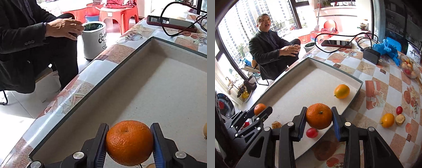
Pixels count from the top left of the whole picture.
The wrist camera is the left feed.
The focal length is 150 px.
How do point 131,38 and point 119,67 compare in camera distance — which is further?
point 131,38

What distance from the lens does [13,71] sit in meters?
0.692

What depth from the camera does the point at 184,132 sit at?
0.152 metres

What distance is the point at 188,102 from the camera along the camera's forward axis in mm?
186

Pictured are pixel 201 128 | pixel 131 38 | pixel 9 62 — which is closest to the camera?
pixel 201 128

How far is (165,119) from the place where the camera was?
17.1 centimetres

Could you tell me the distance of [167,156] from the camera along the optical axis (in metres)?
0.067

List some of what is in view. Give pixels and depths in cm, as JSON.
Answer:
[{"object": "white tray", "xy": [199, 56], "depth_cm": 22.2}]

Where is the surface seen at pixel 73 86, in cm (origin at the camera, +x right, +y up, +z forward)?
(-4.9, -0.3, 23.5)

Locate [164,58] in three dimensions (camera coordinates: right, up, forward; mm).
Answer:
(119, 51, 266)

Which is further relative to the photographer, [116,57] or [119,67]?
[116,57]

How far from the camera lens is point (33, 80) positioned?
76.5 centimetres

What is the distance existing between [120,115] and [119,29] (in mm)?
1534

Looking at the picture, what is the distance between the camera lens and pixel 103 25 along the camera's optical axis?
3.661 ft

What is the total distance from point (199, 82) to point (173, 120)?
99 mm

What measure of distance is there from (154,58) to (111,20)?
1.384 m

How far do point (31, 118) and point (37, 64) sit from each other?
1.337 feet

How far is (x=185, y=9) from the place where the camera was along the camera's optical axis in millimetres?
530
